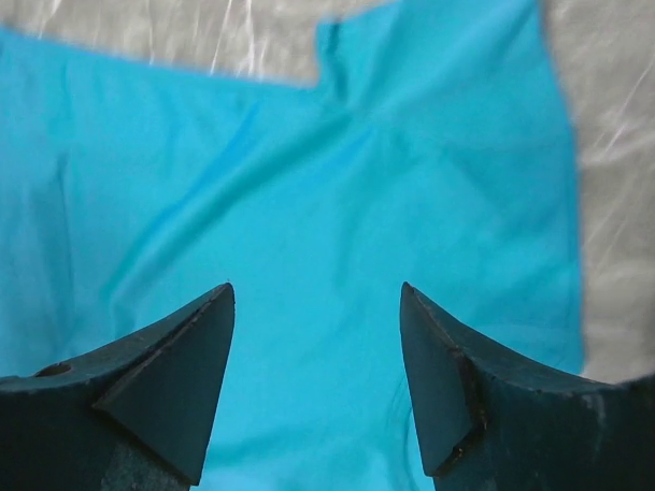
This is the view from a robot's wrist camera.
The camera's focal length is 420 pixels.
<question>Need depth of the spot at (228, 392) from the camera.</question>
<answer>Roughly 35.9 cm.</answer>
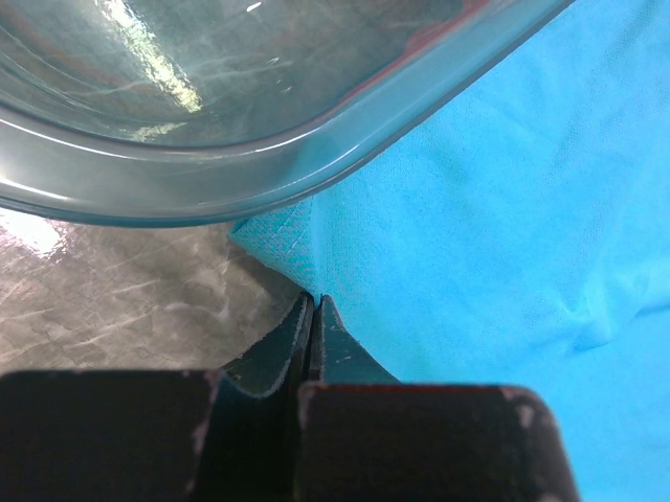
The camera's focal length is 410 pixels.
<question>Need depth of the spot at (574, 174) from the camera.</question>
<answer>Roughly 23.8 cm.</answer>
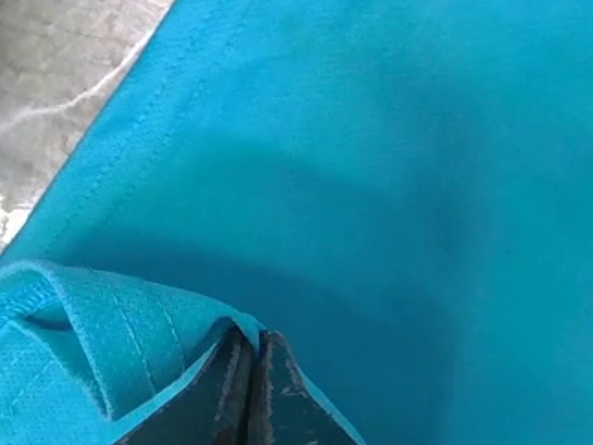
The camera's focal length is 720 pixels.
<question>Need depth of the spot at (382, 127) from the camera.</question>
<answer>Roughly 19.0 cm.</answer>
